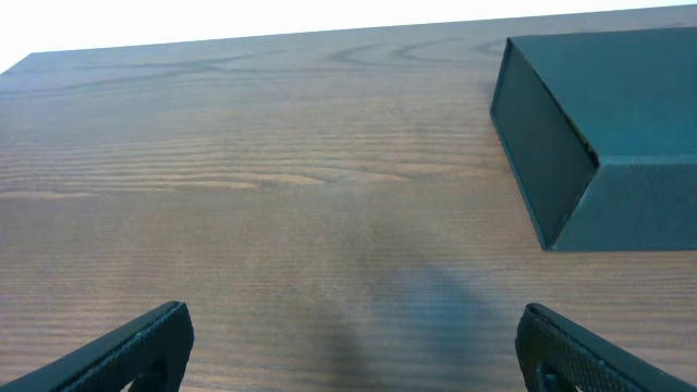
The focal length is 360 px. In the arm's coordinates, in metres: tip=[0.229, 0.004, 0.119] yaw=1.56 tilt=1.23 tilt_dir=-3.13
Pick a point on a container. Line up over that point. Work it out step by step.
Container: at (610, 120)
Spot straight below the gripper: below the image
Gap right in the image ≈ 0.155 m
Gap up in the image ≈ 0.139 m
Image right, in the arm's axes = (cos(yaw), sin(yaw)) = (cos(1.56), sin(1.56)) = (0.011, 1.000)
Image up, in the arm's axes = (-sin(yaw), cos(yaw)) = (-1.000, 0.011)
Move = gap right × image right + gap up × image up = 0.155 × (0.011, 1.000) + 0.139 × (-1.000, 0.011) = (-0.137, 0.157) m
New position = tip + move = (0.229, 0.004) + (-0.137, 0.157) = (0.092, 0.161) m
Length of the move = √((-0.137)² + 0.157²) = 0.208 m
Lined up to begin with (within 0.02 m)? 0.208 ≥ 0.02, so no
